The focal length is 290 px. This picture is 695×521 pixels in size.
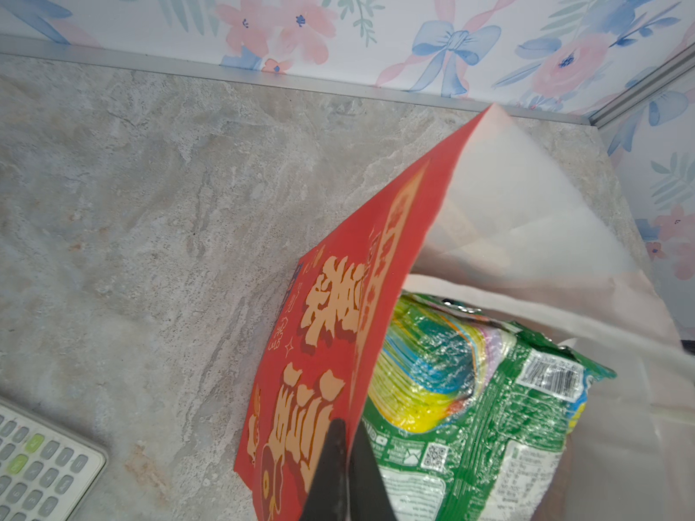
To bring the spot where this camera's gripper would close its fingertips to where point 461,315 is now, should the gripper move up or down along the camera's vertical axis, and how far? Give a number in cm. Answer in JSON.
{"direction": "up", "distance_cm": 2.5}

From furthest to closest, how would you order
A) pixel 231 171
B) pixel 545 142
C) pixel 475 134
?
pixel 545 142 → pixel 231 171 → pixel 475 134

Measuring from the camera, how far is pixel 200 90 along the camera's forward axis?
0.363m

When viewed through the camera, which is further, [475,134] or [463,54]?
[463,54]

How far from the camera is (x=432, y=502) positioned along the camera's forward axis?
14.6 centimetres

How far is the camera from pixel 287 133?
15.30 inches

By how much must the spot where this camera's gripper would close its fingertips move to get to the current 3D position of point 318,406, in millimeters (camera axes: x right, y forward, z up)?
(-12, 25, -3)

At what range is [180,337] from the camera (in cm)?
28.5

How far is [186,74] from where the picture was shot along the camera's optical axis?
363 mm

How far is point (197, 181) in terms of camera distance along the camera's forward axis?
33.2 centimetres

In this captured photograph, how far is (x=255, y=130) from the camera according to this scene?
0.374 metres

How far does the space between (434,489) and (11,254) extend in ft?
1.232

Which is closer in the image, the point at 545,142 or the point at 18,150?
the point at 18,150

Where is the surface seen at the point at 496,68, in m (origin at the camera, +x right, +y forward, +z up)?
(0.261, 0.514, 0.314)

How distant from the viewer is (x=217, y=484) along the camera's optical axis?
263mm

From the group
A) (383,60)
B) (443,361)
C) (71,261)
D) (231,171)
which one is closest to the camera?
(443,361)

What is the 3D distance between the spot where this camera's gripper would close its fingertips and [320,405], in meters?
0.026

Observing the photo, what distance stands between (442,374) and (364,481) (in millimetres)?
85

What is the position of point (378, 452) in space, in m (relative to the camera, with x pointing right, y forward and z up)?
(0.015, 0.136, -0.085)

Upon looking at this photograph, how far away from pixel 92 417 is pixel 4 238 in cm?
16.8

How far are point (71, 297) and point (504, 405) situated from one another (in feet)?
1.156

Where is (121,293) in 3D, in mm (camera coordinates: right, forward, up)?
(-214, 279, -29)

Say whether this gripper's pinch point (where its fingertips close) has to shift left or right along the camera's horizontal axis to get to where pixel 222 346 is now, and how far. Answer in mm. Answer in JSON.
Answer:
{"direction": "left", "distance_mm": 126}

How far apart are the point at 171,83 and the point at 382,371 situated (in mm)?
396

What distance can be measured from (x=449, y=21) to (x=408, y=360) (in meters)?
0.469

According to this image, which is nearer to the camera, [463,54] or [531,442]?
[531,442]

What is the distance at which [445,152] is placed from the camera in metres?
0.102
